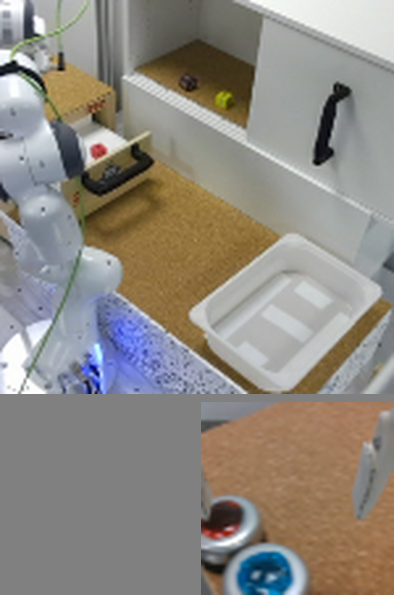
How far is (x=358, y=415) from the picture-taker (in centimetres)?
46.7

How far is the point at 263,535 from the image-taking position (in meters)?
0.308

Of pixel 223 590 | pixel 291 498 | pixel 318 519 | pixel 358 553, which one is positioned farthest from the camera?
pixel 291 498

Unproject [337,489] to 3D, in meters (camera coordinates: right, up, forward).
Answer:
(0.045, 0.010, 0.365)

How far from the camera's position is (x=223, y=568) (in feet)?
0.959

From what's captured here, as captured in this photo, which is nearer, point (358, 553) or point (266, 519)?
point (358, 553)

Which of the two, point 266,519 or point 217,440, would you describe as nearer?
point 266,519

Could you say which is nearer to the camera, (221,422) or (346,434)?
(346,434)

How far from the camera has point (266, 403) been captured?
52.1 cm

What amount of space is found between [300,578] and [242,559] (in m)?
0.051

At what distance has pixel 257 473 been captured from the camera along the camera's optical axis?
399 mm

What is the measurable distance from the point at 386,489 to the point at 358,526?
0.062m

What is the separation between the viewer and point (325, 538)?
0.318 m

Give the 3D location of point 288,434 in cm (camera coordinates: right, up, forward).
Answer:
(-1.3, 9.1, 45.4)

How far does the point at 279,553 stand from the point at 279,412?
0.298 m

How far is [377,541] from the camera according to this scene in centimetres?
31.0

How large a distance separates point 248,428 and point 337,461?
155 millimetres

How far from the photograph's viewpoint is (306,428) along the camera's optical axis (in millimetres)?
460

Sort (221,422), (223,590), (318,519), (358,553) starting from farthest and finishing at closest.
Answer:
1. (221,422)
2. (318,519)
3. (358,553)
4. (223,590)

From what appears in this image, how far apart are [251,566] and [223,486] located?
0.163m

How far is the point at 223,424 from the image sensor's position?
1.604 ft

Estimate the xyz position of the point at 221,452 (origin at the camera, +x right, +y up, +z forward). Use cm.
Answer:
(-10.4, 6.3, 44.0)

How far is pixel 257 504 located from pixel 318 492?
70 mm
